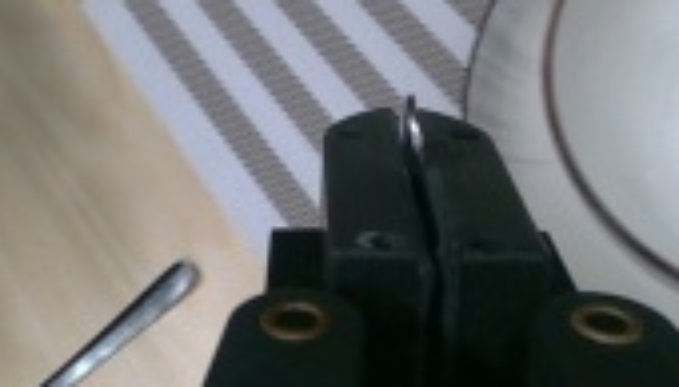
Seen from the camera, point (x=221, y=9) lies further off than point (x=397, y=329) by about 24.7 cm.
Along the camera's viewing axis, point (x=381, y=249) is 7.9 cm out.
Point (x=145, y=297) lies at roughly 29.7 cm from the camera.
